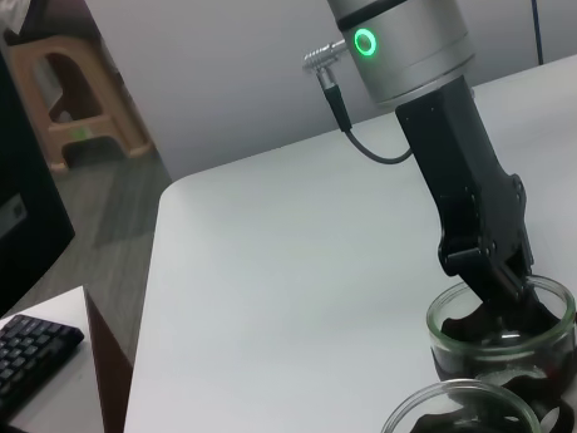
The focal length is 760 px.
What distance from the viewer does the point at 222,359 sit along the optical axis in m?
0.503

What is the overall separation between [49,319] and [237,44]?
0.439 m

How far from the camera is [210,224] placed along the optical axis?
64.4cm

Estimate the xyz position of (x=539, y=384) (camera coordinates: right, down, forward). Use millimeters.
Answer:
(126, 84, 373)

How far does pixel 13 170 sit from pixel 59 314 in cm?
21.7

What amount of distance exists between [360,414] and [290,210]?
0.232 meters

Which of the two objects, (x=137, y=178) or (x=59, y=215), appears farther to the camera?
(x=137, y=178)

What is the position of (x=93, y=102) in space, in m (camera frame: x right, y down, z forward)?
(-0.619, -0.362, 2.493)

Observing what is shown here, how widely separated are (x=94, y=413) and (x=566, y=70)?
1.859ft

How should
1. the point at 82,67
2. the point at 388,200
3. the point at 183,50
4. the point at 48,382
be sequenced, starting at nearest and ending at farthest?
1. the point at 388,200
2. the point at 183,50
3. the point at 48,382
4. the point at 82,67

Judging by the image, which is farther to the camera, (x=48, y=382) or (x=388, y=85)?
(x=48, y=382)

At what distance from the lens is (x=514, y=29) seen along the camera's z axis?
69.2 cm

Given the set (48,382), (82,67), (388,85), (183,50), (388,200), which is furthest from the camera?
(82,67)

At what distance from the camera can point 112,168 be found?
96.60 inches

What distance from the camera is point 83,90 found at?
2.479 metres

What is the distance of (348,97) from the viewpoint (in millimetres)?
735

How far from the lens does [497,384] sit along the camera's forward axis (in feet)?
1.204

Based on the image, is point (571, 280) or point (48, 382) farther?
point (48, 382)

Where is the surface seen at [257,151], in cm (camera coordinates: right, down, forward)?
(-3.1, -6.6, 77.7)

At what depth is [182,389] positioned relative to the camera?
493 mm

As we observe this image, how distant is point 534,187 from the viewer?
1.767ft

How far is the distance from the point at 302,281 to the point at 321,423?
0.132 metres

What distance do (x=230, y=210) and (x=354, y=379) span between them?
24.4 centimetres
